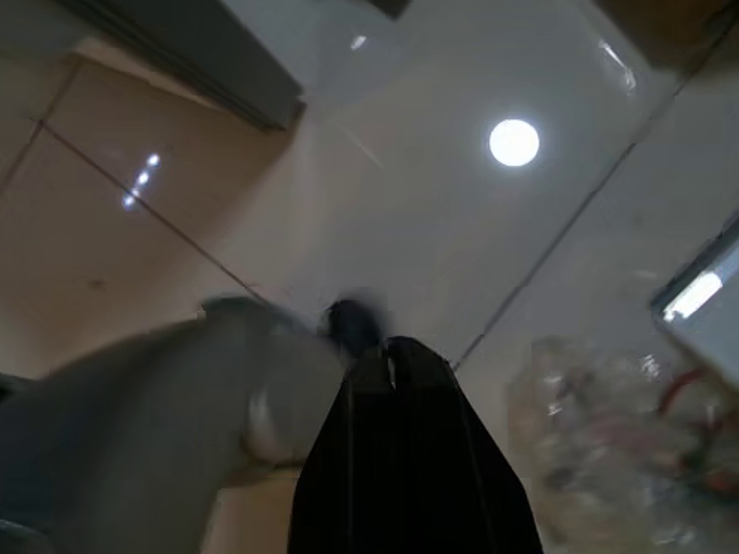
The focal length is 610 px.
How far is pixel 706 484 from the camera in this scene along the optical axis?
625 mm

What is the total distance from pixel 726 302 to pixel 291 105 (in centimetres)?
48.5

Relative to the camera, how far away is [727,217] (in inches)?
24.77

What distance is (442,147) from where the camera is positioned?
668 mm

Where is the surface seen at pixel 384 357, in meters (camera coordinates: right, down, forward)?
(0.002, 0.013, 0.099)

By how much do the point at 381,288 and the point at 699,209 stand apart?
340 millimetres

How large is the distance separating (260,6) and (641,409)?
0.605 metres

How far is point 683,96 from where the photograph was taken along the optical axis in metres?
0.633

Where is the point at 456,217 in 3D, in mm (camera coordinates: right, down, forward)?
(95, -66, 671)

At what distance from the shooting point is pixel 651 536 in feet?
2.085

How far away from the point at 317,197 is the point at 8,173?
1.356 ft

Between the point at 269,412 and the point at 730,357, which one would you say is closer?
the point at 269,412

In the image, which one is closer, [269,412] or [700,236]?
[269,412]

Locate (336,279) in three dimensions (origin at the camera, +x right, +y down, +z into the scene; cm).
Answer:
(-3.8, 0.3, 69.2)

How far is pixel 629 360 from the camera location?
0.644 meters

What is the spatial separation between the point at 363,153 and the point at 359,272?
0.135 meters

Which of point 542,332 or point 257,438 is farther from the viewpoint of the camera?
point 542,332

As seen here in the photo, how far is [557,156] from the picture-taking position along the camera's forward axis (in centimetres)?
65.3

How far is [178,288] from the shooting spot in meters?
0.718

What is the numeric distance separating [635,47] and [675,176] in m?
0.142

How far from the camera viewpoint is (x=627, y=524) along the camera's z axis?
639mm
